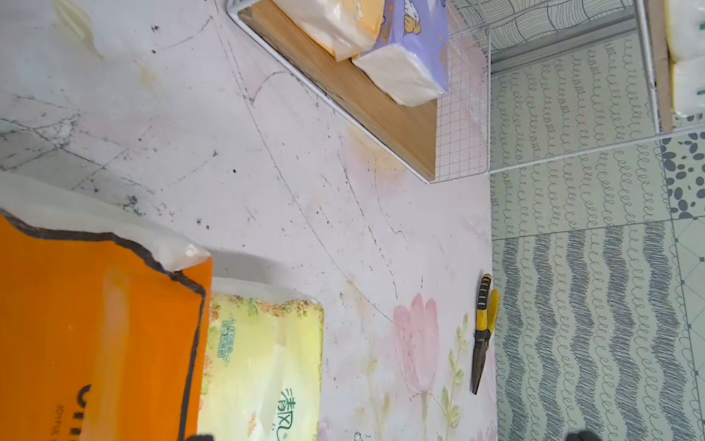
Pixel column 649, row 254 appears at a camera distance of 612 millimetres.
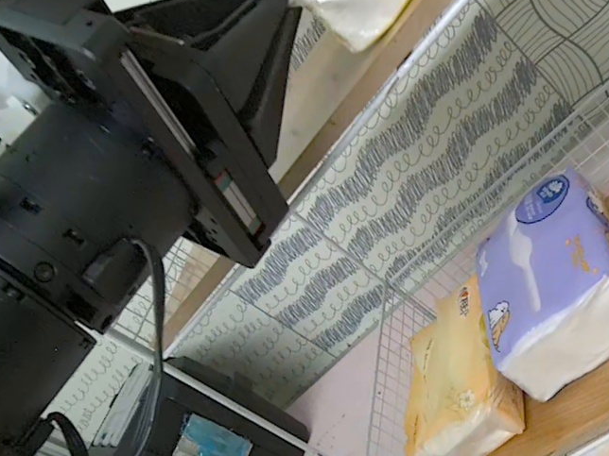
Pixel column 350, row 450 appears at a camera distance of 635 millimetres.
